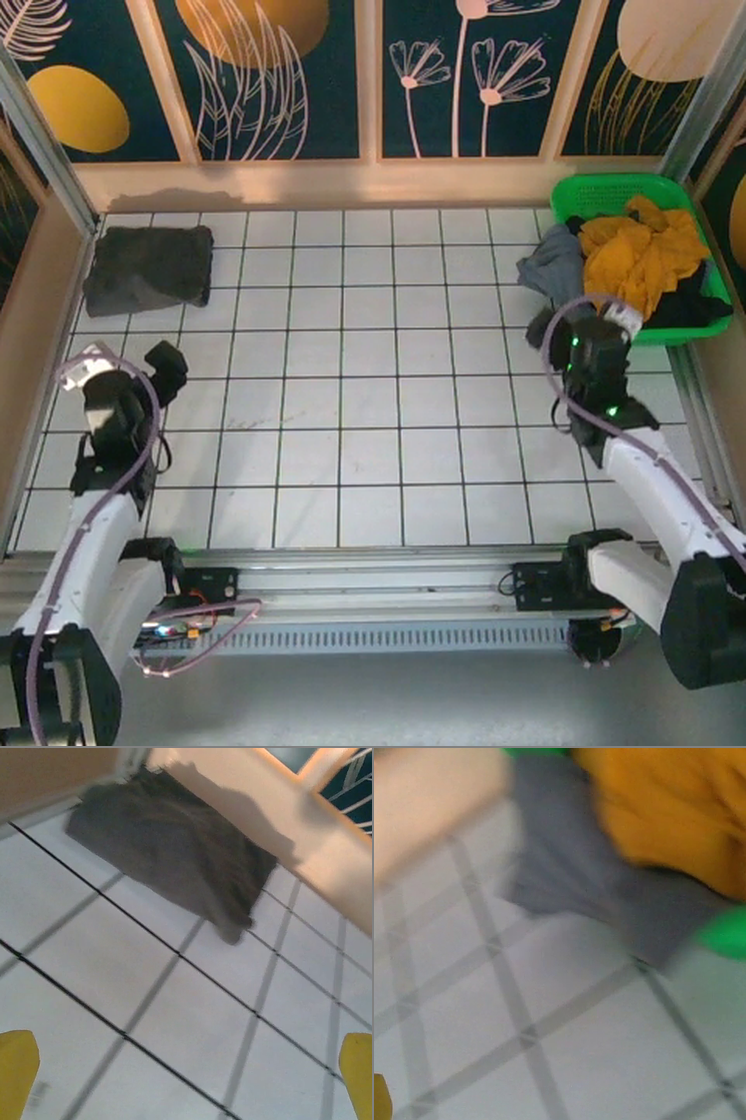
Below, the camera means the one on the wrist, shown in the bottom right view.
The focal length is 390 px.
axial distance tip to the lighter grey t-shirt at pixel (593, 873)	0.135 m
